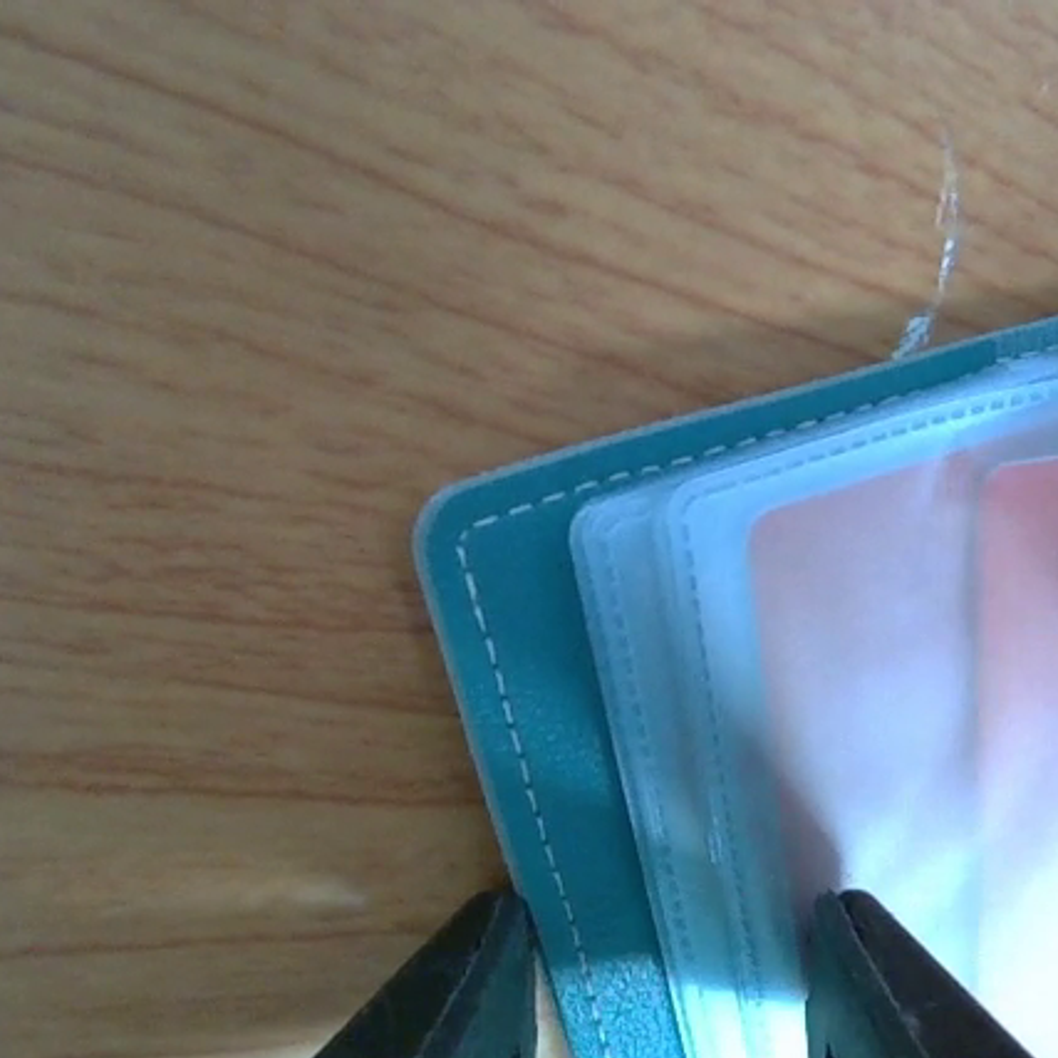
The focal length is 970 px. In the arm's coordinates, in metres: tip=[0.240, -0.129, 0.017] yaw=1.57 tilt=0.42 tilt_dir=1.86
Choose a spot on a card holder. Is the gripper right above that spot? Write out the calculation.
Card holder: pixel (519, 747)
Where the gripper would land: (666, 951)
Error right in the picture: about -0.013 m
Error up in the picture: about 0.023 m
Picture right, in the arm's axes = (cos(yaw), sin(yaw)) = (cos(1.57), sin(1.57)) = (0.001, 1.000)
Picture up, in the arm's axes = (-sin(yaw), cos(yaw)) = (-1.000, 0.001)
Move = error right * picture right + error up * picture up = -0.013 * (0.001, 1.000) + 0.023 * (-1.000, 0.001) = (-0.023, -0.013) m
Goal = tip + move = (0.240, -0.129) + (-0.023, -0.013) = (0.217, -0.142) m
Length of the move = sqrt((-0.023)^2 + (-0.013)^2) = 0.026 m
Lined up (within 0.02 m)? 0.026 >= 0.02, so no
